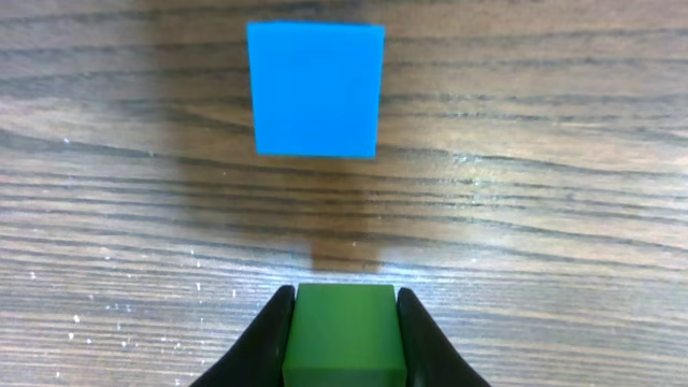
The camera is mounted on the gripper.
Query: A curtain is lowered over the photo from its top edge. Which of the blue cube at <314, 59> or the green cube at <345, 348> gets covered first?
Result: The blue cube.
Query: To crop the green cube at <345, 348> out of the photo while keeping the blue cube at <314, 59>, which edge should you trim from: bottom or top?
Result: Bottom.
